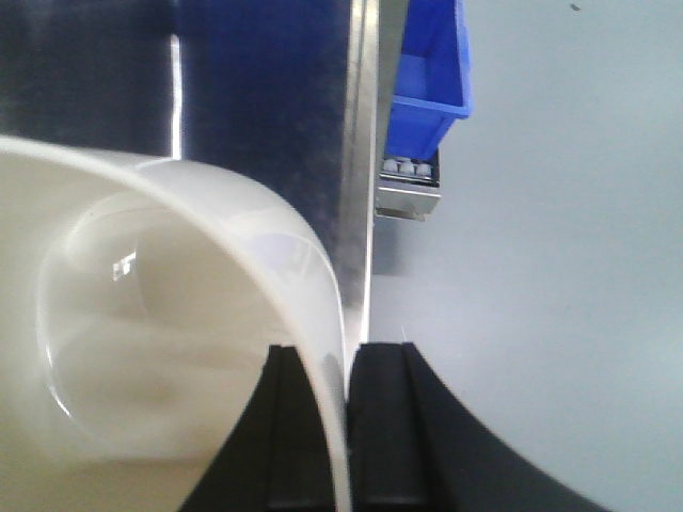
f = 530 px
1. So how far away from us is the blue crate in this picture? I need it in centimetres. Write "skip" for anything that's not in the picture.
114
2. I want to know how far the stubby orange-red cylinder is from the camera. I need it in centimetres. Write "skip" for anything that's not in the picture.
skip
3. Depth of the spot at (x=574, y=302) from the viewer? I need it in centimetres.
114
